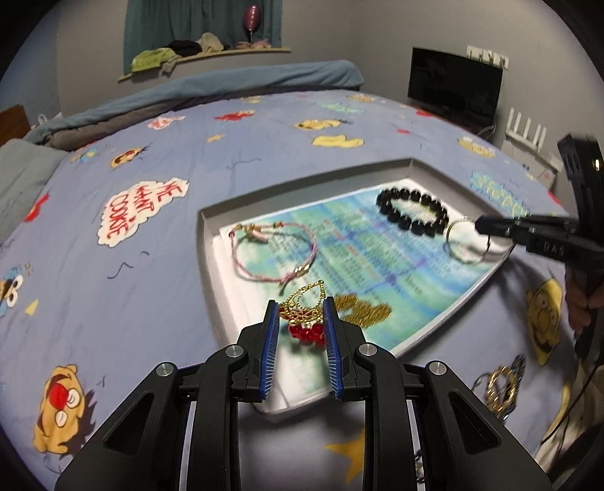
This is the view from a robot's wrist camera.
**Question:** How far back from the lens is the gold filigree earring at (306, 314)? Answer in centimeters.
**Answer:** 13 cm

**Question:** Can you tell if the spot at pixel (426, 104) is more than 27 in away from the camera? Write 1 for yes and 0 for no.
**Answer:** 1

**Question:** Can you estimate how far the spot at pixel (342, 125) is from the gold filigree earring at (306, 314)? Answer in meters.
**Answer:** 0.52 m

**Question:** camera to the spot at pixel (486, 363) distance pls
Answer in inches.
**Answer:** 5 in

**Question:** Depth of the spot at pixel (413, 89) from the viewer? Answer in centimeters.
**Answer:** 129 cm

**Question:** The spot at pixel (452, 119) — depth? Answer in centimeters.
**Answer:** 113 cm

